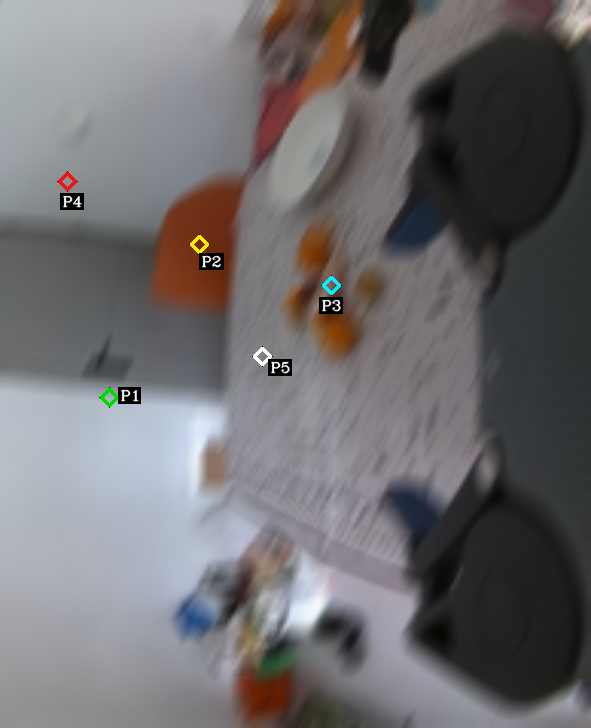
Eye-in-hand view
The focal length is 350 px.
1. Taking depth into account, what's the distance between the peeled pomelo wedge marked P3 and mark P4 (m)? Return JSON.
{"answer_m": 1.592}
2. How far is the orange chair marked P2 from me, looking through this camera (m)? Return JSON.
{"answer_m": 1.008}
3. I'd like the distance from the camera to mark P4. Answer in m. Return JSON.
{"answer_m": 1.213}
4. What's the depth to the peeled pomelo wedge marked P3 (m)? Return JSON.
{"answer_m": 0.381}
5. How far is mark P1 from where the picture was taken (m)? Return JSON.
{"answer_m": 1.616}
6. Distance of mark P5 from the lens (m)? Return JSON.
{"answer_m": 0.559}
